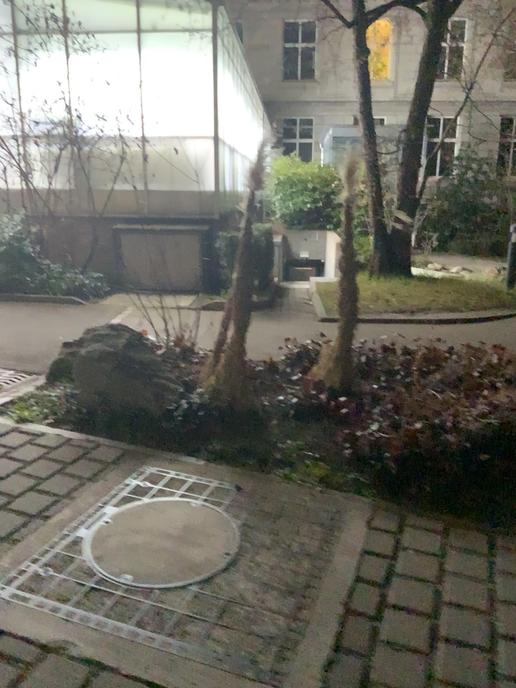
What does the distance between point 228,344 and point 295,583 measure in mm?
1739

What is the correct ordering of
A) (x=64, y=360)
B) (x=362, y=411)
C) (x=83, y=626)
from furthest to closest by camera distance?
(x=64, y=360) > (x=362, y=411) > (x=83, y=626)

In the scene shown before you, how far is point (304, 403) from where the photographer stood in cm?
402

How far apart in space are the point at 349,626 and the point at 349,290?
2.45m

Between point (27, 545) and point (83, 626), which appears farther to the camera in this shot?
point (27, 545)

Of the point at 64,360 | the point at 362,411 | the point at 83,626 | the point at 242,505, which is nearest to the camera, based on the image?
the point at 83,626

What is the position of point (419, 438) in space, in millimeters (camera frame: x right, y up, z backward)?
(913, -572, -3219)

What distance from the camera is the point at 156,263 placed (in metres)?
4.61

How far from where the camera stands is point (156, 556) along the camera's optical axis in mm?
2387

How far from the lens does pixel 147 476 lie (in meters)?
3.07

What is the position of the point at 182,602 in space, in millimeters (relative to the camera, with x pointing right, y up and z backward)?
(-277, -991, -2135)

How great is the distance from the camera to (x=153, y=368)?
3.86 metres

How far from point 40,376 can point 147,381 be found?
4.01 feet

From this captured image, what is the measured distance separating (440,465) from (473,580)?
818mm

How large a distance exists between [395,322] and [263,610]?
10.5 ft

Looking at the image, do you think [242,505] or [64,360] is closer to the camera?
[242,505]

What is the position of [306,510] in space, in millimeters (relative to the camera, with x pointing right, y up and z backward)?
(243, -854, -2805)

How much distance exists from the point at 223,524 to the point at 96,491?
0.69m

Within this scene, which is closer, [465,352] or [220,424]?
[220,424]

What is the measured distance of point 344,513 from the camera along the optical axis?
2.79 m

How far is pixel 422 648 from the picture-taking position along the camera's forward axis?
199cm

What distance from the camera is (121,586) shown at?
2197 millimetres

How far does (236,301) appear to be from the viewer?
143 inches
